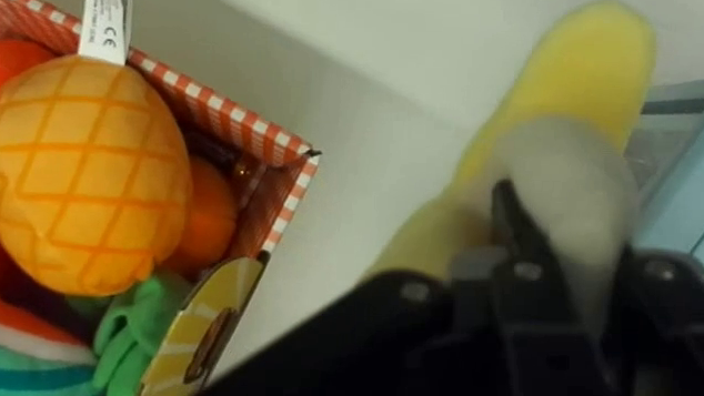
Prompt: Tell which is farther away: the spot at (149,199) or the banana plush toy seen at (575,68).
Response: the spot at (149,199)

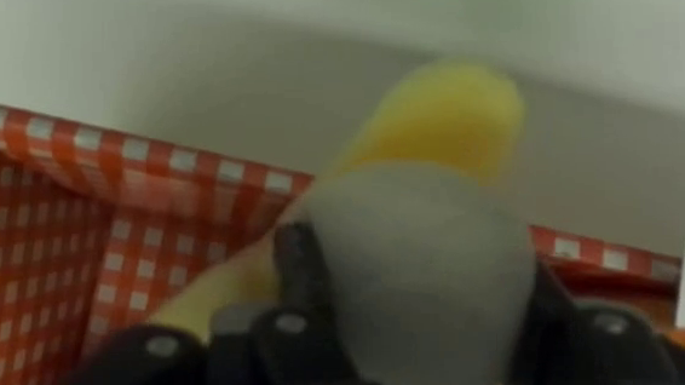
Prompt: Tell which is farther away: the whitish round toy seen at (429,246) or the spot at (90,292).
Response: the spot at (90,292)

